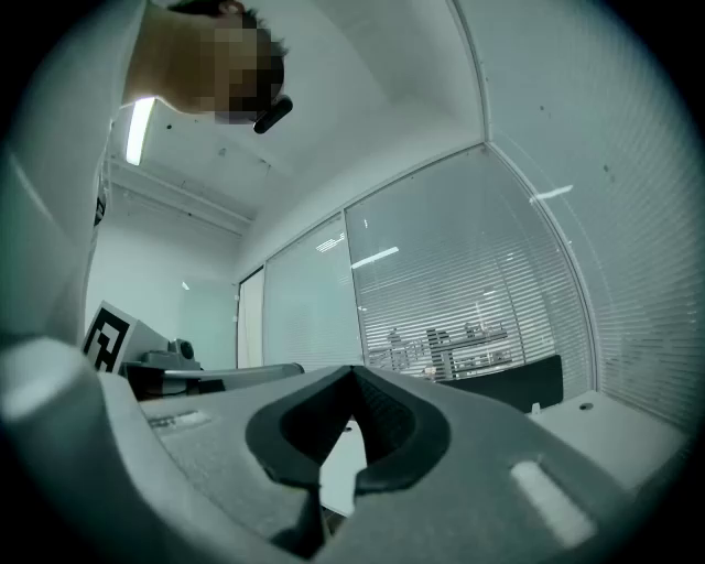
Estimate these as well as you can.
In this image, the depth of the point at (350, 307) is roughly one hundred sixteen centimetres.
The camera is separated from the point at (314, 203) by one hundred seventy-two centimetres.
In this photo, of the point at (289, 155) and the point at (321, 250), the one closer to the camera is the point at (321, 250).
The distance between the lens and the point at (472, 219) is eighty-four centimetres.
